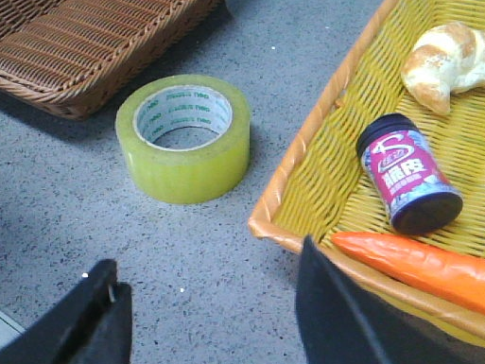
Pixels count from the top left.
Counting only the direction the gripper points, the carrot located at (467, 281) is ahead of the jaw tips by 5.4 inches.
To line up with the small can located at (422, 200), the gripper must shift right.
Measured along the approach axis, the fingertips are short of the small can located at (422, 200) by 7.0 inches.
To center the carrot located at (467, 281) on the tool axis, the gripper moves 6.0 inches right and 3.6 inches down.
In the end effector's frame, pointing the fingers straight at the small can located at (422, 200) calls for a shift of 5.4 inches right and 2.3 inches down.
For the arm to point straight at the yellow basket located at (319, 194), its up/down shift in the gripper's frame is 2.7 inches down.
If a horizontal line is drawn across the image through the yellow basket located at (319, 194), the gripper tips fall below it.
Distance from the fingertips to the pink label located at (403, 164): 9.8 inches.
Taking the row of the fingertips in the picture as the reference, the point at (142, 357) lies below it.
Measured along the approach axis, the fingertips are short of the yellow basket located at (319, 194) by 8.1 inches.
